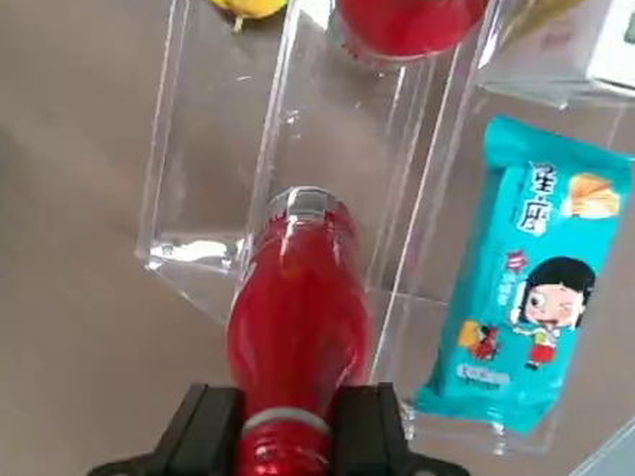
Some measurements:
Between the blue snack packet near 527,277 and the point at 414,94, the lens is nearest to the blue snack packet near 527,277.
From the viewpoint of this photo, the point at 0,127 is 373 millimetres away.
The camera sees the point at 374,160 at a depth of 379 millimetres.
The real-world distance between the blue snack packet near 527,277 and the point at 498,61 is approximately 78 millimetres.
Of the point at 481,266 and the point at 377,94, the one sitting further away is the point at 377,94.
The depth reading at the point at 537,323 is 206 millimetres.
